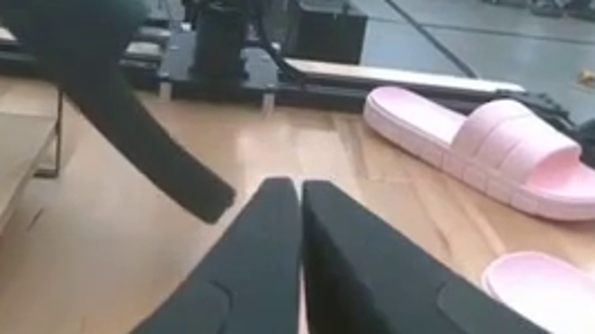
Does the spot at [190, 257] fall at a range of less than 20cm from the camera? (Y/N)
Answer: N
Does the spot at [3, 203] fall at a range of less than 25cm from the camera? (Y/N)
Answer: N
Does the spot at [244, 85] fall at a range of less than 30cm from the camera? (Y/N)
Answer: N
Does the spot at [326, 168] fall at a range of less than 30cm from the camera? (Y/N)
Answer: N
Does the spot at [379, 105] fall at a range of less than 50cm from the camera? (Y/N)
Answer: N
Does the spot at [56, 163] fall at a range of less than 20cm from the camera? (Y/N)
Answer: N
